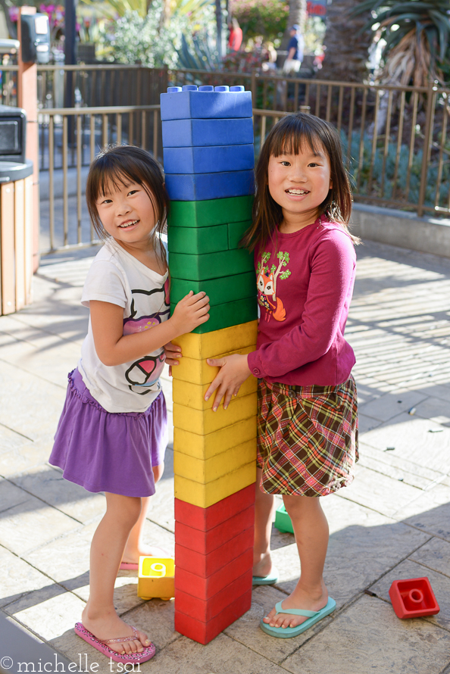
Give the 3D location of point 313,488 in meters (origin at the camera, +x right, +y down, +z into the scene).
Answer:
(0.27, 0.46, 2.12)

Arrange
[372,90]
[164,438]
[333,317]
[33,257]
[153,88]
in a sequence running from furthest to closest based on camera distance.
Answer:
1. [372,90]
2. [153,88]
3. [33,257]
4. [164,438]
5. [333,317]

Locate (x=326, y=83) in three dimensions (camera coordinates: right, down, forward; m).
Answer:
(1.12, -2.81, 7.66)

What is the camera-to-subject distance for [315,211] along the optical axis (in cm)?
207

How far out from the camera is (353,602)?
2394mm

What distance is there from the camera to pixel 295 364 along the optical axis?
1.99 m

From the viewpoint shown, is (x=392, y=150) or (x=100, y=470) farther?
(x=392, y=150)

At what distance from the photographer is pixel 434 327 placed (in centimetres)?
512

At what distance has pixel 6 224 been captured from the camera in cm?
469

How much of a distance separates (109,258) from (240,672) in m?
1.28

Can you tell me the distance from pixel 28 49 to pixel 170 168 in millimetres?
3816

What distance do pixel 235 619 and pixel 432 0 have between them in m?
9.70

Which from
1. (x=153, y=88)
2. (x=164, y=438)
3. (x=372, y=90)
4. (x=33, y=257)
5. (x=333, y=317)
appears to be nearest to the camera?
(x=333, y=317)

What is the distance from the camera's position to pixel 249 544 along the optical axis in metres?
2.31

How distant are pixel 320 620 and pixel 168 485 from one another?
1.03 metres

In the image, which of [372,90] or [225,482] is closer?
[225,482]

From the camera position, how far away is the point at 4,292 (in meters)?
4.87

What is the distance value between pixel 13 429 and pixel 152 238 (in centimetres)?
180

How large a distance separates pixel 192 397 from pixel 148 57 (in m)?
12.3

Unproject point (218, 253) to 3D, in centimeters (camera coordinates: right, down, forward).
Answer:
(-2, -24, 200)

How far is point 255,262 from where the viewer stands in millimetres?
2140

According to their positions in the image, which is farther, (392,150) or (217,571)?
(392,150)

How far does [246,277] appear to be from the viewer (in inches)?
83.7
